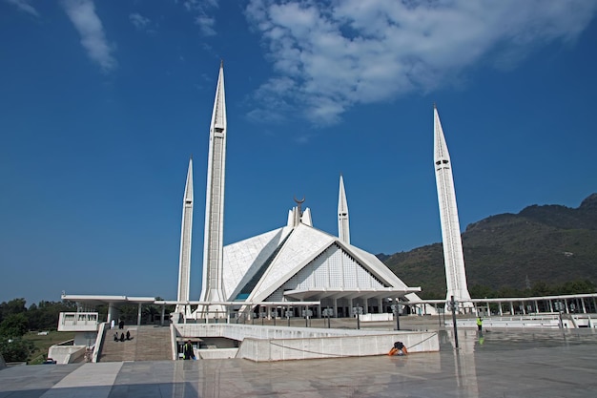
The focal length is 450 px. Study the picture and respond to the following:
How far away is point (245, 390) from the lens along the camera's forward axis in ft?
18.1

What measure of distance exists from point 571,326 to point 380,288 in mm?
18642

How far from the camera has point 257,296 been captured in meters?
35.1

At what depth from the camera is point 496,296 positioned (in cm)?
5684

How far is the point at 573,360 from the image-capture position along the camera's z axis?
7.92 metres

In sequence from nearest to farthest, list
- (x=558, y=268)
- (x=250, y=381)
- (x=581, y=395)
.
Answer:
(x=581, y=395) < (x=250, y=381) < (x=558, y=268)

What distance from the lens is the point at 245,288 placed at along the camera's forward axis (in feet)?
127

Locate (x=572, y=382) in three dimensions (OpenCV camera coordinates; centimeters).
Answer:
(347, 232, 569)

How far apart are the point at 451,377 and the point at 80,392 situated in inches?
192

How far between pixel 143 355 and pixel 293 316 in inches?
728

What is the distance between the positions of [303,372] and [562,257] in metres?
86.6

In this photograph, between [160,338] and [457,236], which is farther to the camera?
[457,236]

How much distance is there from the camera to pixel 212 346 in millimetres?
26375

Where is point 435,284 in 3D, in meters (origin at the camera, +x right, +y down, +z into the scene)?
(23.72, 14.87, 78.00)

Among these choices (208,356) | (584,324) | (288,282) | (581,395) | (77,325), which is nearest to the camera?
(581,395)

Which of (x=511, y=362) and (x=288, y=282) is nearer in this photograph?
(x=511, y=362)

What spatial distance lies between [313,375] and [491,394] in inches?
103

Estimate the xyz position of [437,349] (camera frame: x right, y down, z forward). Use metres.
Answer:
(3.02, 3.27, 9.78)

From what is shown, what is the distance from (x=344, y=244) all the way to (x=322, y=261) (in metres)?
2.55

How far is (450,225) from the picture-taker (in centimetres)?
4150

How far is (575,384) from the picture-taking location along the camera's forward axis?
556 cm

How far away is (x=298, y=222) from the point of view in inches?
1981
